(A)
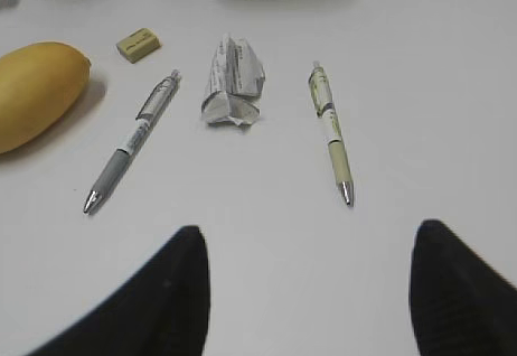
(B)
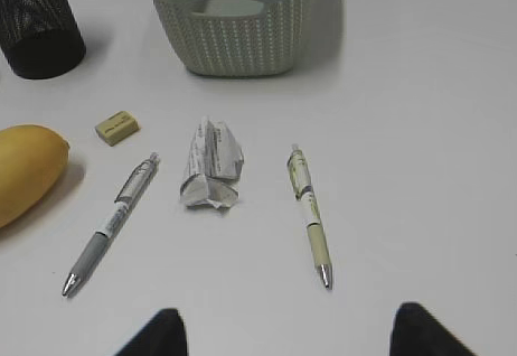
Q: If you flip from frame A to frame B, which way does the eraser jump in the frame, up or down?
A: down
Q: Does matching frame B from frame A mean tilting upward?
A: yes
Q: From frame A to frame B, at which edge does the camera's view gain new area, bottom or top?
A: top
